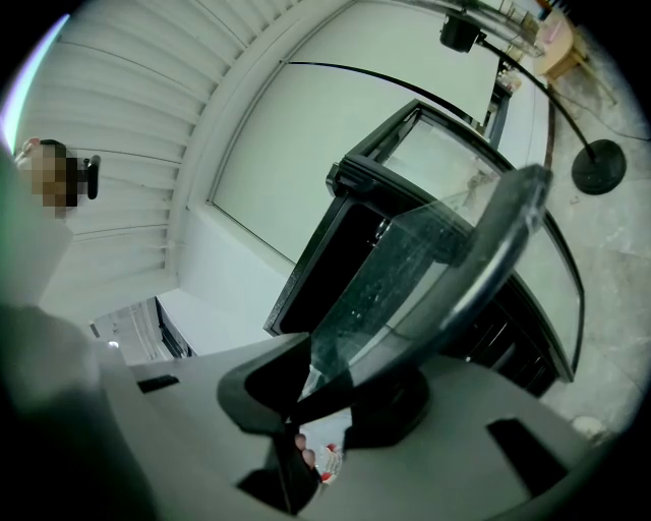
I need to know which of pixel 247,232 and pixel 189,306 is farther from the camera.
pixel 189,306
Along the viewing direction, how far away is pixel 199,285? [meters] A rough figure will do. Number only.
1.4
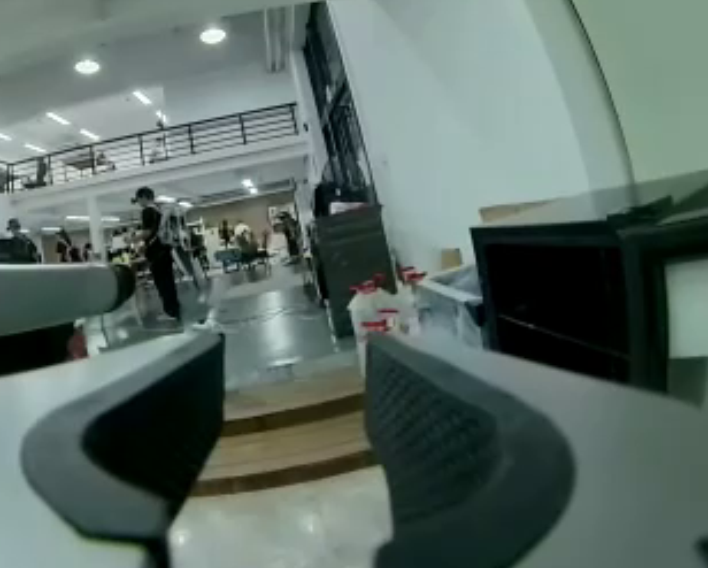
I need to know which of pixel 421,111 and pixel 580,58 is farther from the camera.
pixel 421,111
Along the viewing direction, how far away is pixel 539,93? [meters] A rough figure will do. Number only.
1.1
